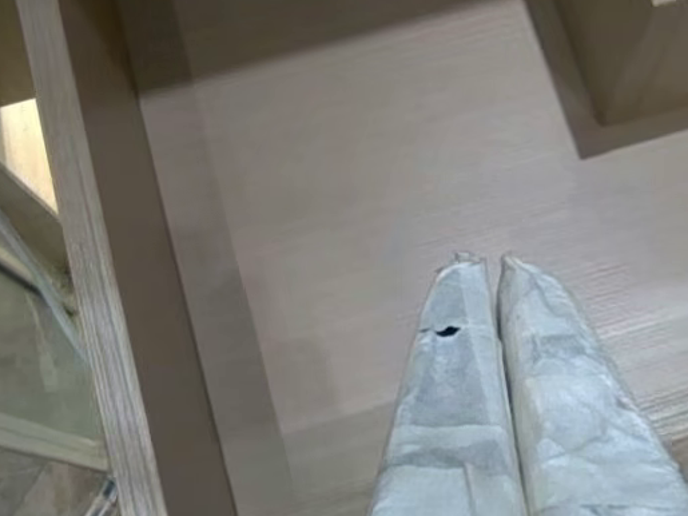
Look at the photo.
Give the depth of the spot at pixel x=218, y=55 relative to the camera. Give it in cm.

around 51.8 centimeters

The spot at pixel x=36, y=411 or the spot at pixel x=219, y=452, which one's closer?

the spot at pixel x=219, y=452

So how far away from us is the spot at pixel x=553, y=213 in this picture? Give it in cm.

around 47.2 centimeters

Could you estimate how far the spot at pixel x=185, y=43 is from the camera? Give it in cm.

around 52.2 centimeters

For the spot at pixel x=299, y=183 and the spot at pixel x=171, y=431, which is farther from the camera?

the spot at pixel x=299, y=183

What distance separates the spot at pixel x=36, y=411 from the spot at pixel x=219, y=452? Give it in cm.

around 17.6 centimeters

